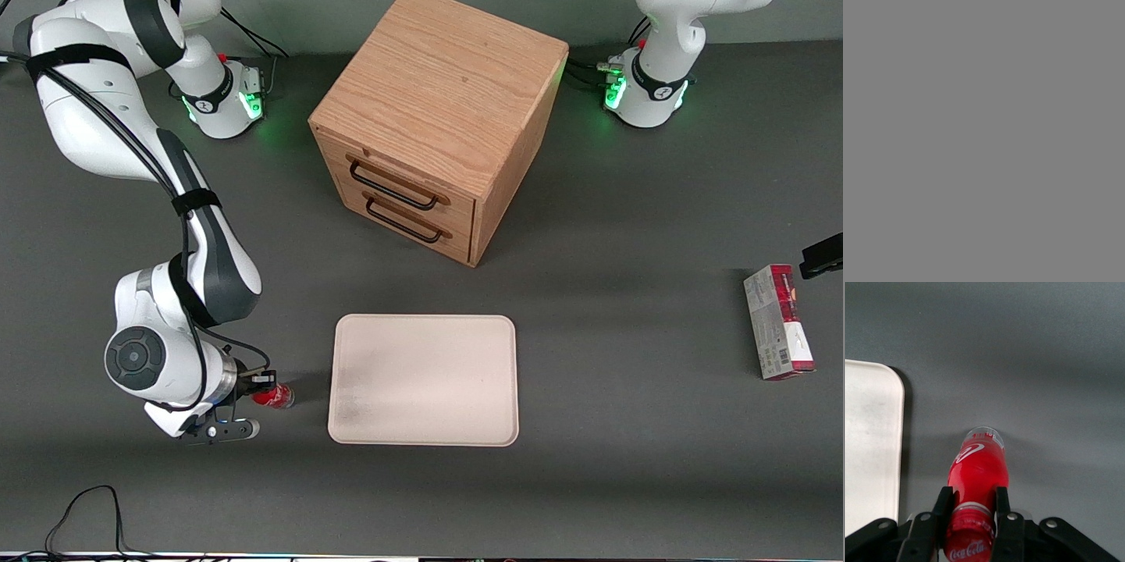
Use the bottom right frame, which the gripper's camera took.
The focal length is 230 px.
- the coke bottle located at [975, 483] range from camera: 0.152 m
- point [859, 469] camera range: 0.302 m
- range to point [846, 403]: 0.287 m
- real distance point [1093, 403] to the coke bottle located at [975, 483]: 0.203 m
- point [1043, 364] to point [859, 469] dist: 0.277 m
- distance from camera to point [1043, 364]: 0.274 m
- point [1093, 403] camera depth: 0.281 m
